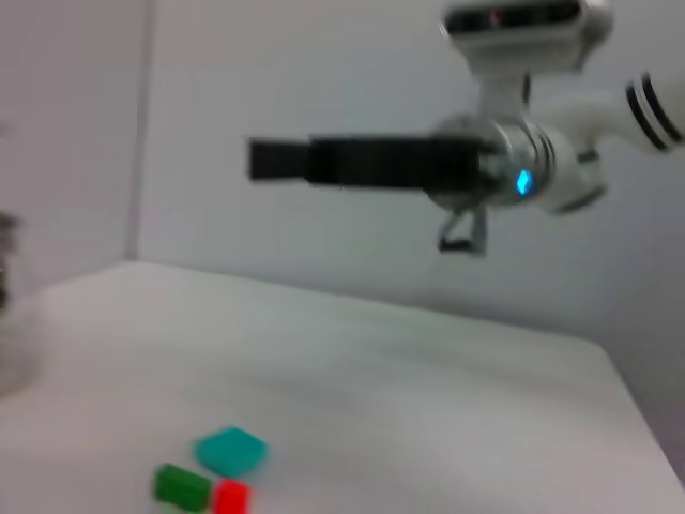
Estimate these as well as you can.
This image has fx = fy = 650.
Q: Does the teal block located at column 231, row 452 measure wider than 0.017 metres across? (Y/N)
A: Y
